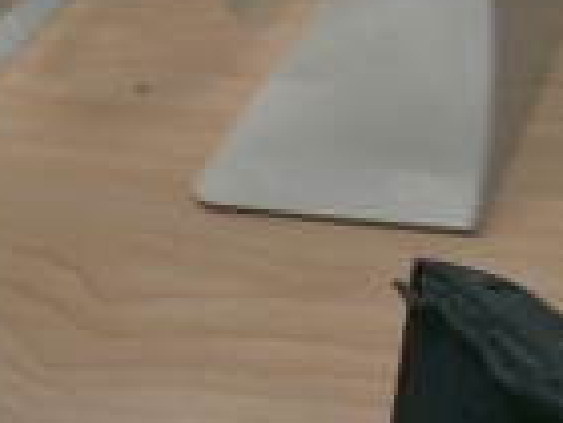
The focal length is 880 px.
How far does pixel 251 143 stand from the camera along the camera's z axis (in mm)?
271

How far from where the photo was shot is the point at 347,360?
204mm

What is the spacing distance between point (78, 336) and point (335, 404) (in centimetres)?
7.5

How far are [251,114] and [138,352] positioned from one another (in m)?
0.09

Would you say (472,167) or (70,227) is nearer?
(472,167)

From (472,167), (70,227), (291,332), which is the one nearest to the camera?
(291,332)

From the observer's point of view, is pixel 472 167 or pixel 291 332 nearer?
pixel 291 332

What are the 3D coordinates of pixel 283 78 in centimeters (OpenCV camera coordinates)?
(-0.1, -4.3, 29.4)

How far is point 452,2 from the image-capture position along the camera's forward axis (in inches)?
11.87

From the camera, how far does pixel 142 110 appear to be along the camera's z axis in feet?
1.01

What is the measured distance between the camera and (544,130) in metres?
0.24

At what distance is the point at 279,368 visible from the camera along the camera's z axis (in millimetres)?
207

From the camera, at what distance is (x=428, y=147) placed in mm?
249

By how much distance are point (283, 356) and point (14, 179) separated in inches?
5.37

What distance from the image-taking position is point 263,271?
0.23 meters

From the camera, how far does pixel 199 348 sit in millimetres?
217

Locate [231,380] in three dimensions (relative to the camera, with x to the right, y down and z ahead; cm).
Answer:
(-1.2, 4.0, 20.8)

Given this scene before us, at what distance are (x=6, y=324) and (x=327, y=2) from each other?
6.39 inches

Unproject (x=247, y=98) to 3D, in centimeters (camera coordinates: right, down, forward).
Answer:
(-1.2, -3.7, 29.5)

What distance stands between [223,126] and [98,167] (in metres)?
0.04

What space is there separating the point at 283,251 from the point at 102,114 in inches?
4.34

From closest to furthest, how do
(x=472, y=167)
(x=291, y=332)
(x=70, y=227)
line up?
(x=291, y=332) → (x=472, y=167) → (x=70, y=227)
